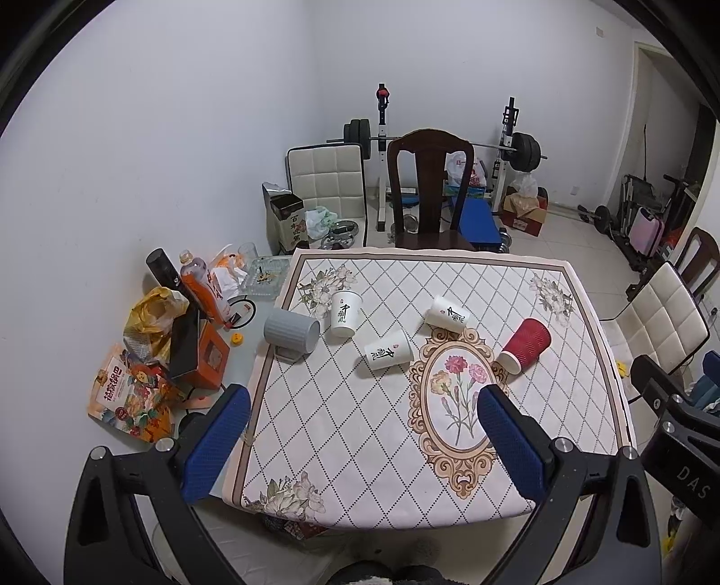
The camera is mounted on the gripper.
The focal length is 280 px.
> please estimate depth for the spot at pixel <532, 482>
Around 6.4 cm.
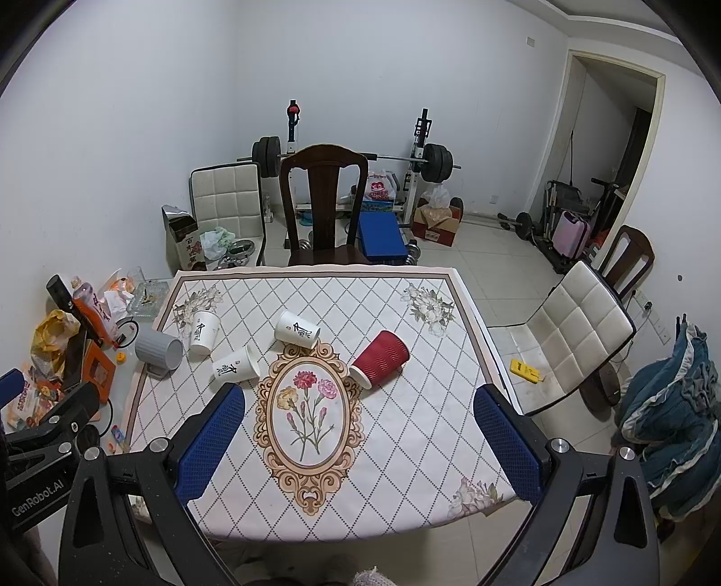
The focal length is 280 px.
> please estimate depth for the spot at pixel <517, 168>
Around 233.1 cm.
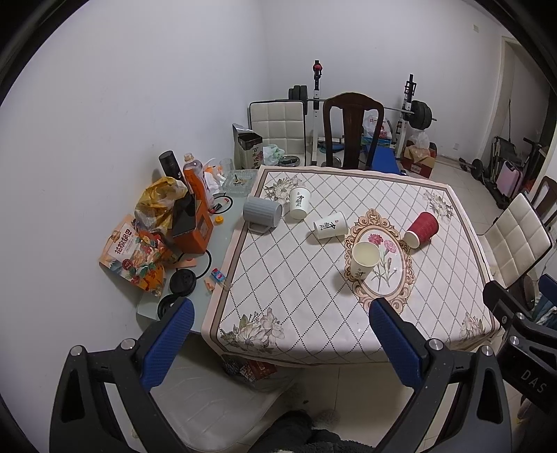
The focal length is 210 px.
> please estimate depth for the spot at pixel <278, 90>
Around 203.5 cm.
